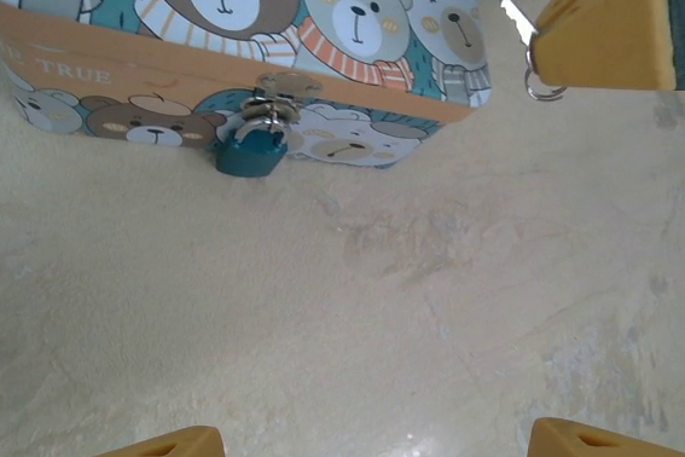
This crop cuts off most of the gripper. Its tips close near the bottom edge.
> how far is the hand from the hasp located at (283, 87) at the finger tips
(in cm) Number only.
12.2
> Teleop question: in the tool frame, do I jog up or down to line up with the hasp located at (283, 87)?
up
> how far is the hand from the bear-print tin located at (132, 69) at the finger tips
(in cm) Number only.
13.3
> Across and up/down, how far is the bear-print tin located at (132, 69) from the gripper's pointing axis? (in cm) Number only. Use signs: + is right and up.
-7.5, 6.5
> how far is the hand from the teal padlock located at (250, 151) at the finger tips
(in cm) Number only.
13.7
